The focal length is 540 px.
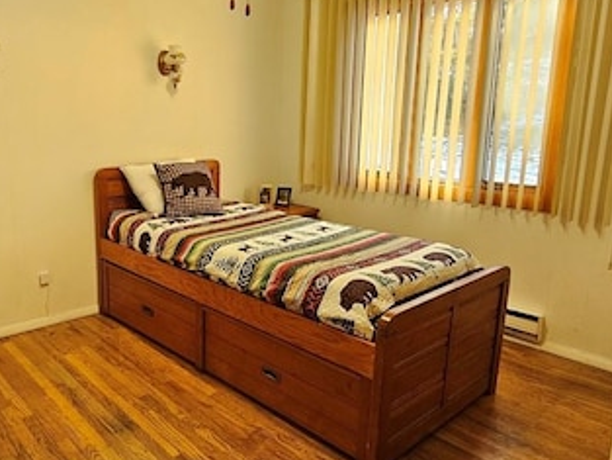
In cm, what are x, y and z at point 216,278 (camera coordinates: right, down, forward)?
(-43, 23, 250)

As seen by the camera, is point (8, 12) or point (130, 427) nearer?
point (130, 427)

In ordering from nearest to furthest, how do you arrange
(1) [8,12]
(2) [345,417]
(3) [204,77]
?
1. (2) [345,417]
2. (1) [8,12]
3. (3) [204,77]

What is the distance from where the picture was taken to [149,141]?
11.2 ft

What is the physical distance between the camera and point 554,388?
2.88 metres

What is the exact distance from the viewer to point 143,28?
3229 mm

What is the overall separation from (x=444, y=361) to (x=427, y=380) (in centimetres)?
13

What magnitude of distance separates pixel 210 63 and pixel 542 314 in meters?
2.54

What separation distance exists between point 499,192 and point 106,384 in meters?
2.39

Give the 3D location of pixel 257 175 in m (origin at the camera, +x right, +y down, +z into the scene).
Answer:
(-0.41, -0.43, 4.27)

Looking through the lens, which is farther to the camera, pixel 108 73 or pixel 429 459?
pixel 108 73

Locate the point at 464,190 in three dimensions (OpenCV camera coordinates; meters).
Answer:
(0.88, -0.23, 3.45)

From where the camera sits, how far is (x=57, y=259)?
3.05 metres

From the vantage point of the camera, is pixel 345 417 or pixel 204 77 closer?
pixel 345 417

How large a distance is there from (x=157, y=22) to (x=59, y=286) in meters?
1.79

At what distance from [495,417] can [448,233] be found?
1.30 metres

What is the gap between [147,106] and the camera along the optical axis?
3359 millimetres

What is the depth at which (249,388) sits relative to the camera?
244cm

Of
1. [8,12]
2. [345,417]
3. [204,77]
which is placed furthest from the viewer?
[204,77]

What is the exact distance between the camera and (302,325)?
2.17m

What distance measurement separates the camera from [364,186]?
12.9 feet

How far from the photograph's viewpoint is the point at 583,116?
3.01 m

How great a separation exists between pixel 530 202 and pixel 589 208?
27 centimetres
